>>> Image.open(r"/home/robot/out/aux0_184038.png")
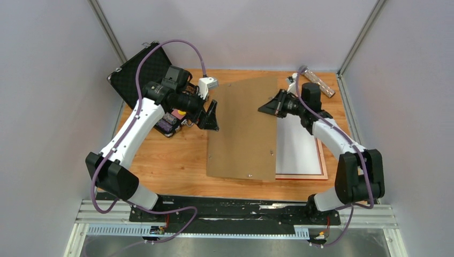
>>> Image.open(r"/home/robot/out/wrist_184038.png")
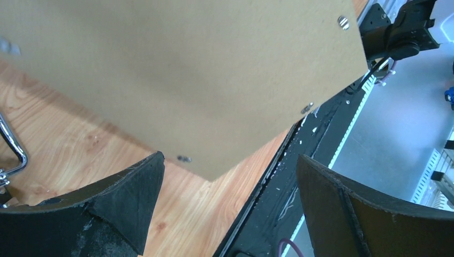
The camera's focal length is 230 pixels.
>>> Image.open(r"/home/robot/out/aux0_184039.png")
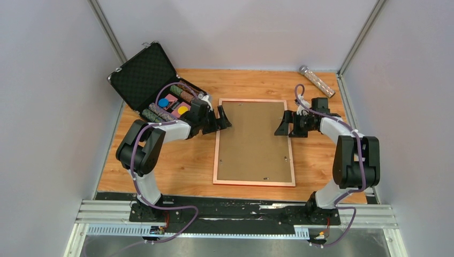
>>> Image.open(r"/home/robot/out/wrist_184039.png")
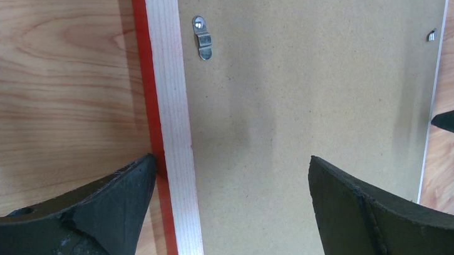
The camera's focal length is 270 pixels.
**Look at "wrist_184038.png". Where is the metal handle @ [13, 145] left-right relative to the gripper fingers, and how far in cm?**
26.8 cm to the left

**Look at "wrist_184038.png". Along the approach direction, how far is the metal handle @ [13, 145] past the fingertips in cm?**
8.2 cm

